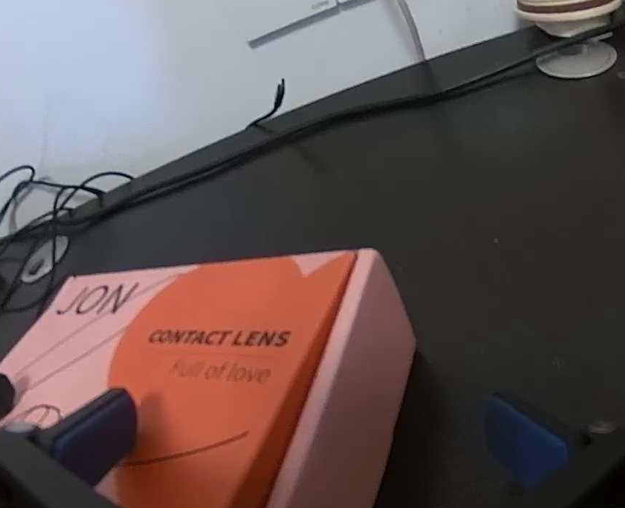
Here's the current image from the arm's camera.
(1) Is the point at (84, 186) less than 0.25 m from the camera? (Y/N)
Solution: N.
(2) Figure out whether the point at (589, 381) or the point at (519, 195) is nearer the camera.
Solution: The point at (589, 381).
(3) Find the distance between the point at (464, 113) and the camera.
Solution: 0.338 m.
